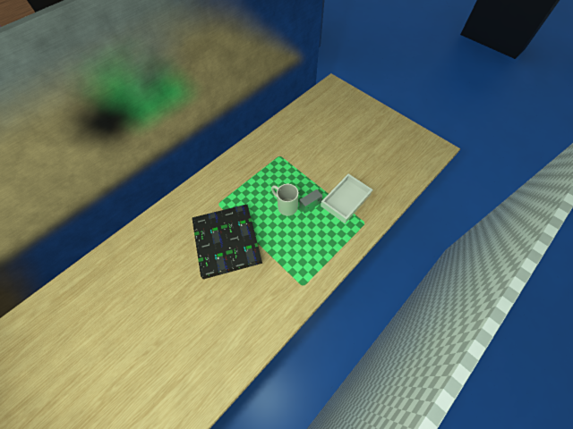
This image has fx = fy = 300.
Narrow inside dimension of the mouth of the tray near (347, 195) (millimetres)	95
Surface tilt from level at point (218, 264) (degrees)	0
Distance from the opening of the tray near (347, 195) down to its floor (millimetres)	27
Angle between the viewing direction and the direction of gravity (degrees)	29
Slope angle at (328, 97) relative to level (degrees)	0
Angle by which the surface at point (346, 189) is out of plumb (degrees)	89
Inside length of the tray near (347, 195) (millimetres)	146
